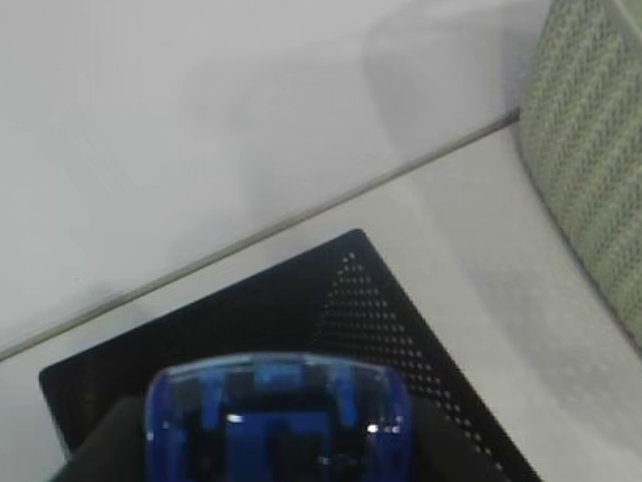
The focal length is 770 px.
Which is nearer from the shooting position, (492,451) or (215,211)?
(492,451)

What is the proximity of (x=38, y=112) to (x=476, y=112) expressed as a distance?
6.98 inches

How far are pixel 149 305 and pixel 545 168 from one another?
0.505ft

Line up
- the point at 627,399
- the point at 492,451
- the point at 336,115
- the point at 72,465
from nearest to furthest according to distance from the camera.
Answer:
1. the point at 72,465
2. the point at 492,451
3. the point at 627,399
4. the point at 336,115

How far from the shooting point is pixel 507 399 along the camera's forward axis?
0.264 m

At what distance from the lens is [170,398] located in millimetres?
100

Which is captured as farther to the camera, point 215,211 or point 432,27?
point 432,27

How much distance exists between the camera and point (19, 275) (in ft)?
0.832

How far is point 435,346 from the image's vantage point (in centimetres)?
14.8

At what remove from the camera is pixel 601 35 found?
24.8cm

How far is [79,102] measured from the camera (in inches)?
11.65

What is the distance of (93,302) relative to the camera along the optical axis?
25.4cm

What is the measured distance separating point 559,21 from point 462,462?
0.210 m

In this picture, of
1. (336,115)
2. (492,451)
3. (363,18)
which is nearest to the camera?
(492,451)

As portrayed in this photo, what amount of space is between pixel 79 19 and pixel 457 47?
0.164 metres

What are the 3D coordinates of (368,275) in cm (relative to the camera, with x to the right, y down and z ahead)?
(0.9, 0.7, 15.6)

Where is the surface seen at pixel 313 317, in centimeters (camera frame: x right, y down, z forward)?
(-0.2, 1.5, 15.1)

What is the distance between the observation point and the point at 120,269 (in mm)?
262

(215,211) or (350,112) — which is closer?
(215,211)

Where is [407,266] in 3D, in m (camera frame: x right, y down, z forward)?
(0.031, 0.009, 0.285)

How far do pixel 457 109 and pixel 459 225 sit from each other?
0.192 feet

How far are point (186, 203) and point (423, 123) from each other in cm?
10.6

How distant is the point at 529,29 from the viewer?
36.4cm
